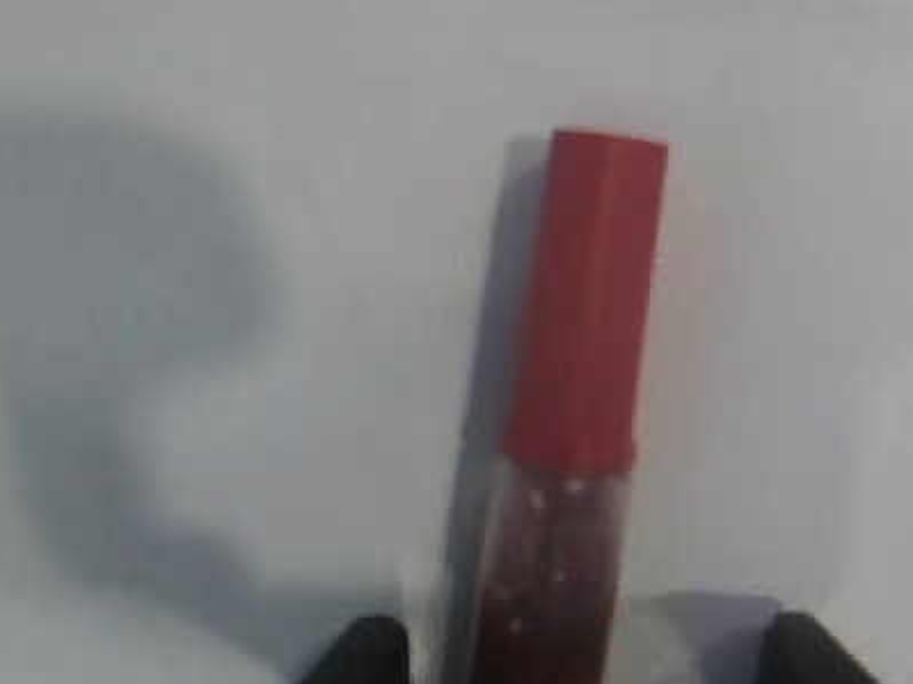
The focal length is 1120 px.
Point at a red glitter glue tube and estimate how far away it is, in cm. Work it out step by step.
Pixel: (550, 561)
Opposite edges: (486, 553), (617, 572)
Apparent size = √((617 - 486)² + (572 - 553)²) = 132 px
Actual size ≈ 1.4 cm
Distance from the camera = focal length · actual size / apparent size = 1120 · 1.4 / 132 = 11.9 cm
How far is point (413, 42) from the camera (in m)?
0.12
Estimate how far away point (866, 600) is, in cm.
12.3
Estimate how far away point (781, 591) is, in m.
0.12
